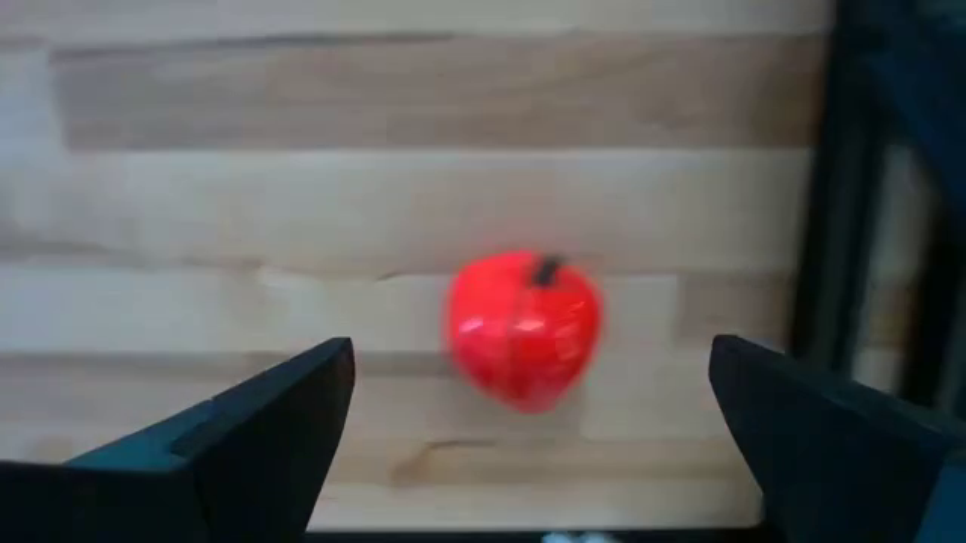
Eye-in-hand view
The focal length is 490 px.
the dark stem at pixel (547,270) left/right from fingers - Right: 0.4 inches
the black frame rail at pixel (861,227) offset from the fingertips along pointing direction - 3.9 inches
required lateral move for the black frame rail at pixel (861,227) - Right
fingertip approach offset of the dark stem at pixel (547,270) - 2.7 inches
